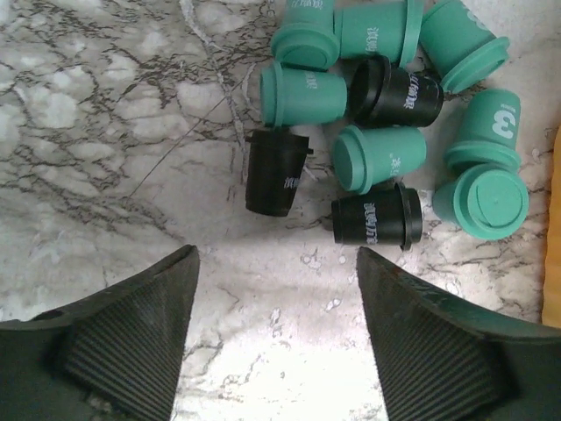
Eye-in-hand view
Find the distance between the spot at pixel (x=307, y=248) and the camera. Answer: ~20.1 cm
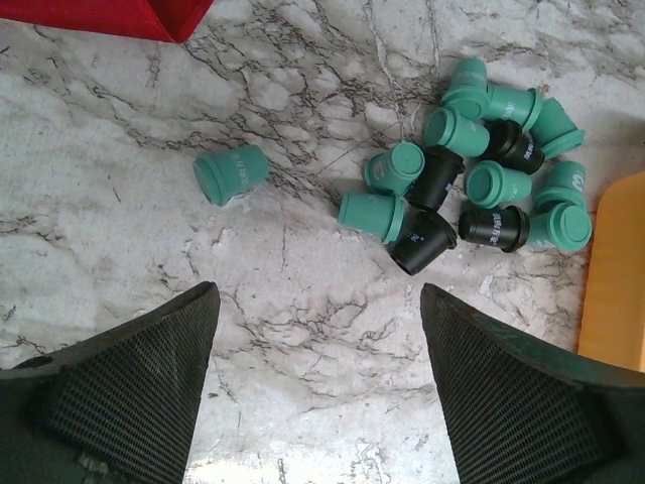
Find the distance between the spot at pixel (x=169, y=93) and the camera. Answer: ~27.3 cm
